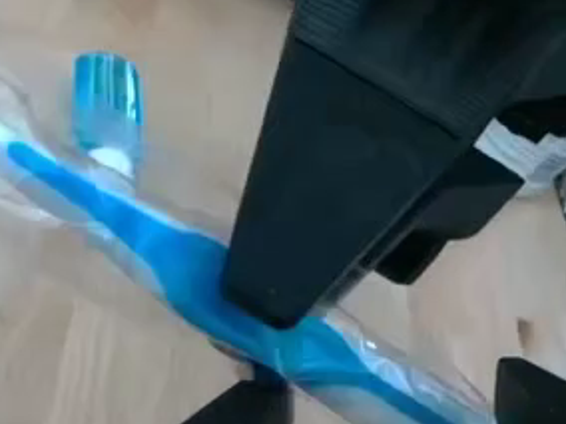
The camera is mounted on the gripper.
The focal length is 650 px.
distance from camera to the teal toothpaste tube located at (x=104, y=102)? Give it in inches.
~13.6 in
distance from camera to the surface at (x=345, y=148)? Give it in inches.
~3.4 in
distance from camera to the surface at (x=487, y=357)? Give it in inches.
~15.3 in
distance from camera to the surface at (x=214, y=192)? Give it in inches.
~14.4 in
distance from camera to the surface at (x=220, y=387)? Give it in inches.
~11.6 in
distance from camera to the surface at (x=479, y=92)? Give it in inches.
~3.6 in
